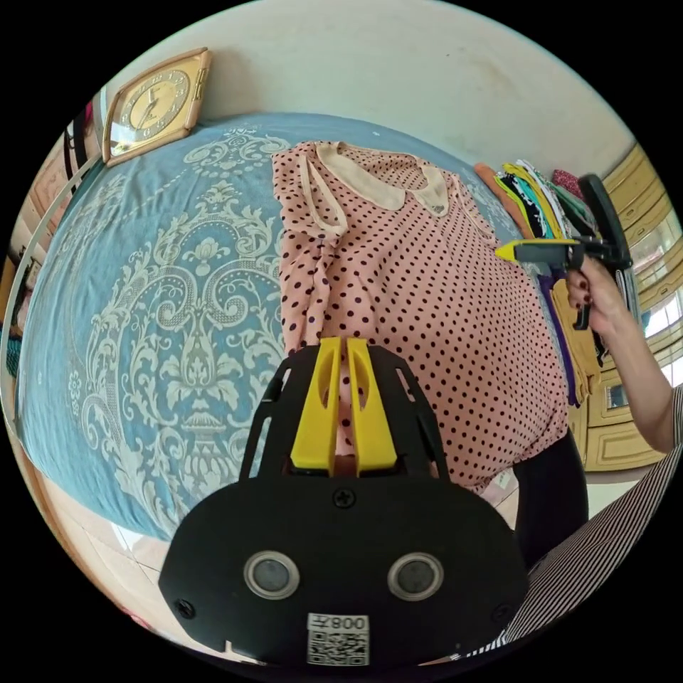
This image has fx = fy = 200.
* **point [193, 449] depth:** 173 millimeters
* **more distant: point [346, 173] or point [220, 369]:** point [346, 173]
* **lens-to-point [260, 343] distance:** 229 millimeters
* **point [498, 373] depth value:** 302 millimeters
